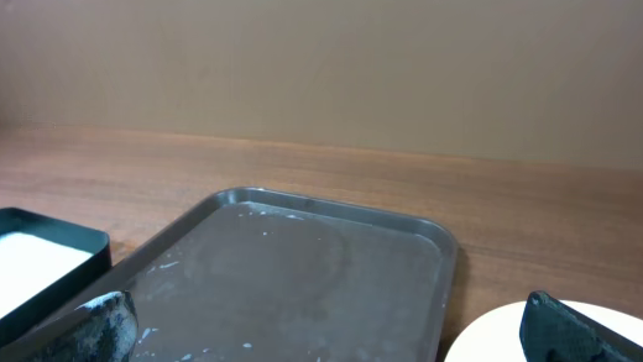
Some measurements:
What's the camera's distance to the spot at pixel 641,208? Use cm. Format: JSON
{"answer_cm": 43.7}

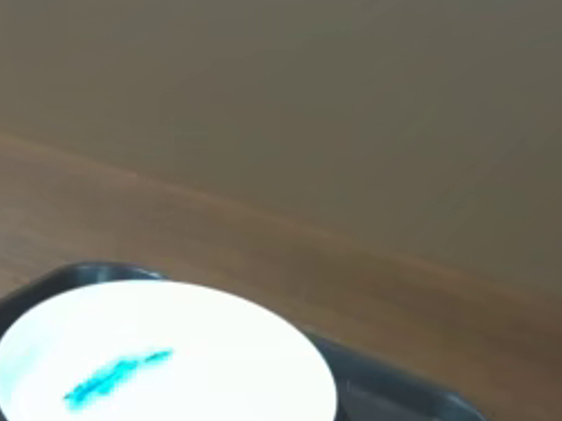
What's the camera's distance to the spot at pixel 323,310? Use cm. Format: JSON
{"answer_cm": 51.5}

